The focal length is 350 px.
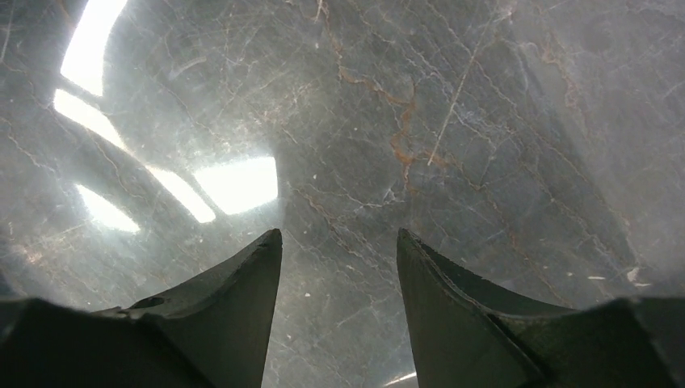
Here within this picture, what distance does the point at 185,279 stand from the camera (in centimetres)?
18.9

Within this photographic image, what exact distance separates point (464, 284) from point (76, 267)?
209 mm

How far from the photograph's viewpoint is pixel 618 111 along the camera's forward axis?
6.49 inches

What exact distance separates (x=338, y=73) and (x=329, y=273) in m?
0.102

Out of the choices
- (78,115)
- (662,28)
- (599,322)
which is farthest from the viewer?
(78,115)

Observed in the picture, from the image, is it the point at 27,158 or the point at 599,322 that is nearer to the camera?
the point at 599,322

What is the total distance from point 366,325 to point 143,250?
127 mm

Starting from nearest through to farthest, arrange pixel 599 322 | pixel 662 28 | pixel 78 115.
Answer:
pixel 599 322 → pixel 662 28 → pixel 78 115

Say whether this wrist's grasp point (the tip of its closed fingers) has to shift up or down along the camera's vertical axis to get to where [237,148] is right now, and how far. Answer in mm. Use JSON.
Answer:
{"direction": "up", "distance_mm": 41}

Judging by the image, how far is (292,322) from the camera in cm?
18.8

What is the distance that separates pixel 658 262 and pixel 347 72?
18.1 cm

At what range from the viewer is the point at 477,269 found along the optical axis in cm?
17.8

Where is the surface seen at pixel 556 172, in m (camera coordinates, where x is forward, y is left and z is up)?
(0.170, -0.106, 0.011)

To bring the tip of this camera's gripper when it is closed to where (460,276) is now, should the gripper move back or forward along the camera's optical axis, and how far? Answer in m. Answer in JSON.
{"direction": "back", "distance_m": 0.058}

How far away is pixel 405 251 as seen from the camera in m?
0.126

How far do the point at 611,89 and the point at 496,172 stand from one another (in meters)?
0.065

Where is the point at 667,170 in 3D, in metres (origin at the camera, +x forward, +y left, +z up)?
(0.167, -0.157, 0.012)

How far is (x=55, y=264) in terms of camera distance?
0.635ft

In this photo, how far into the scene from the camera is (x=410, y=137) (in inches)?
6.80

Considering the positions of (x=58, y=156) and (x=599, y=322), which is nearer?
(x=599, y=322)

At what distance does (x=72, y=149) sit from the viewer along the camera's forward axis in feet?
0.607

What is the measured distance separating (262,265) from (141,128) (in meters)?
0.119

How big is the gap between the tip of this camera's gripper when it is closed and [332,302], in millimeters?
54

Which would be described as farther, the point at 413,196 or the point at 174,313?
the point at 413,196

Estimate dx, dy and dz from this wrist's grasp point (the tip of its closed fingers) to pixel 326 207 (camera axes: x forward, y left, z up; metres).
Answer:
(0.030, 0.006, 0.011)

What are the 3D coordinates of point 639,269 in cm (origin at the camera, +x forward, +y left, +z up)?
(17.3, -14.9, -3.7)

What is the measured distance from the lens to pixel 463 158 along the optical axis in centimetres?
17.2
